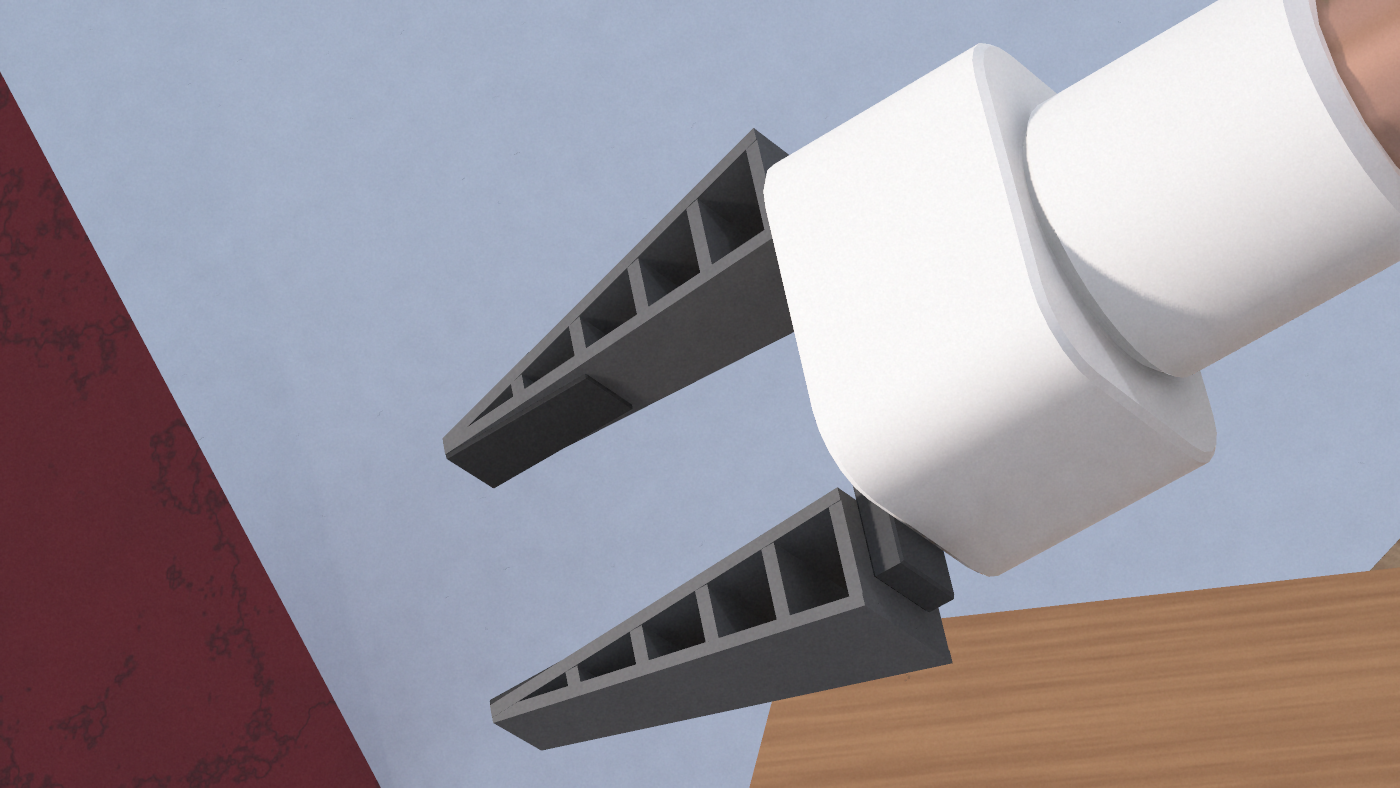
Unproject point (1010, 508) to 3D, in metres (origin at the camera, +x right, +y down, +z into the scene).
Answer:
(0.051, 0.019, 0.827)

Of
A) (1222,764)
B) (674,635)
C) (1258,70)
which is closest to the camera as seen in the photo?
(1258,70)

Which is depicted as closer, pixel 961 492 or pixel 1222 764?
pixel 961 492

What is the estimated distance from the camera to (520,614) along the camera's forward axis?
2812 mm

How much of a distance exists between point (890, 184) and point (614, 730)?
0.109 m

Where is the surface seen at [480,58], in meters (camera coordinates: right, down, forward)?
(-0.142, -0.218, 3.260)

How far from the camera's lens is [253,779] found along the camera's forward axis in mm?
2613

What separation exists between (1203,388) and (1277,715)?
1.260 feet

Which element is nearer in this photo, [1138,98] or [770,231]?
[1138,98]

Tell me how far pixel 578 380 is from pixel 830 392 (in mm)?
78

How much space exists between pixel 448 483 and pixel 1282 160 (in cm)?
214.9

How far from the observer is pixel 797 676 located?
83.9cm

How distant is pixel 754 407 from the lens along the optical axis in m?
2.883

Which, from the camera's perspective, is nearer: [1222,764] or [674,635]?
[674,635]

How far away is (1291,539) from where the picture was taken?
2.642 m

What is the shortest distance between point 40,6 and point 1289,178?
9.103 ft

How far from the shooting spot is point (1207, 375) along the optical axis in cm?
276.7

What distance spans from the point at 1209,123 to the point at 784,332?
11.2 centimetres

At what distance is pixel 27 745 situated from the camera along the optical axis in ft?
8.213

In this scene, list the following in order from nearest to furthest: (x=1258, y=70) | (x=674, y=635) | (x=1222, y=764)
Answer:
(x=1258, y=70)
(x=674, y=635)
(x=1222, y=764)

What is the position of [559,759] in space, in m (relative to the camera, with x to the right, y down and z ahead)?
(-0.076, 0.197, 2.707)

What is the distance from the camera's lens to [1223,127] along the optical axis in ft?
2.610

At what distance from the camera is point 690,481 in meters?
2.851
